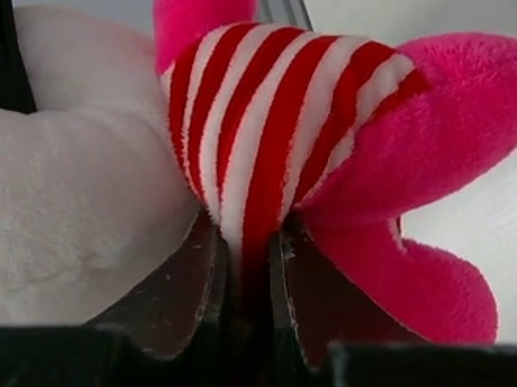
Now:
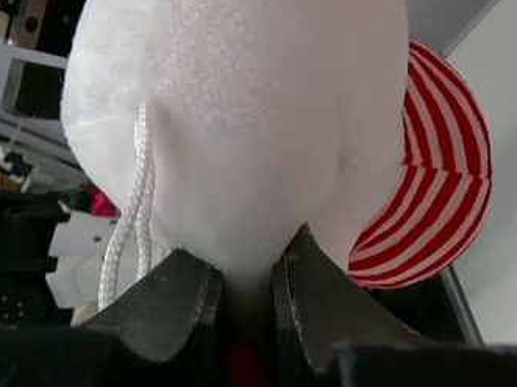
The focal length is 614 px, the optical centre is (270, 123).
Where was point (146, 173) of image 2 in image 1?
moved
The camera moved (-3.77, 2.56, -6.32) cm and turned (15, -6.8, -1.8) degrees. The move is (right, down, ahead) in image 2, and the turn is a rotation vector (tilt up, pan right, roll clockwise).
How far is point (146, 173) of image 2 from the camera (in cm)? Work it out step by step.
Same point in image 1: it moved, so can't triangulate
Depth ≈ 10.2 cm
